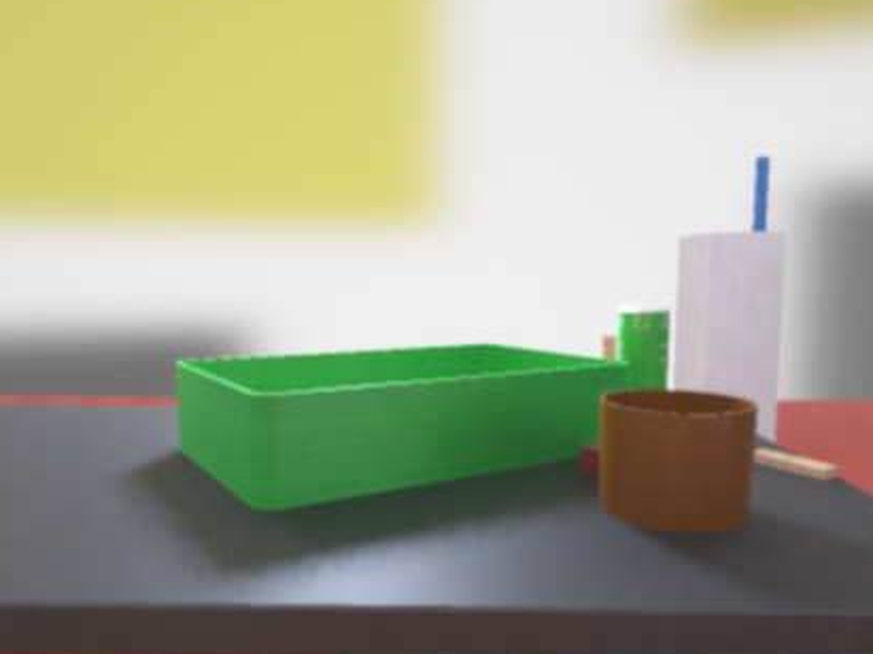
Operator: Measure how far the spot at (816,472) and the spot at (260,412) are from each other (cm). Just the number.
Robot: 45.1
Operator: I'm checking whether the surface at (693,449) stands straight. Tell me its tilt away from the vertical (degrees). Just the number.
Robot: 1
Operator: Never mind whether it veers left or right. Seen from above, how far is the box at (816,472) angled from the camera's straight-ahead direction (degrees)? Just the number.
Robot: 29
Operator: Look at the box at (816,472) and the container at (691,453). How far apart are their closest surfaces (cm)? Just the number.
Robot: 11.2
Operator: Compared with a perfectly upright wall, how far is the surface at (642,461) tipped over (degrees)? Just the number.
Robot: 1
